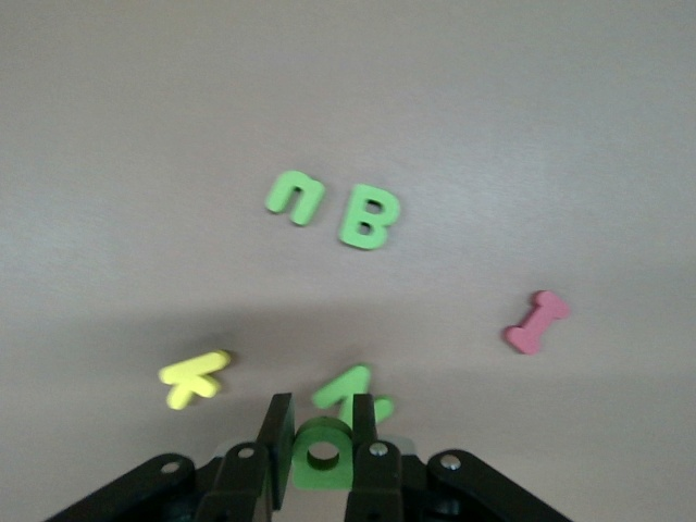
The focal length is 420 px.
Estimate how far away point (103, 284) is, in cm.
22.2
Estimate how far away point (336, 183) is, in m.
0.219
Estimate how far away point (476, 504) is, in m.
0.094
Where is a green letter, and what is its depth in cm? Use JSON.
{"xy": [294, 179], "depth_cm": 21.2}
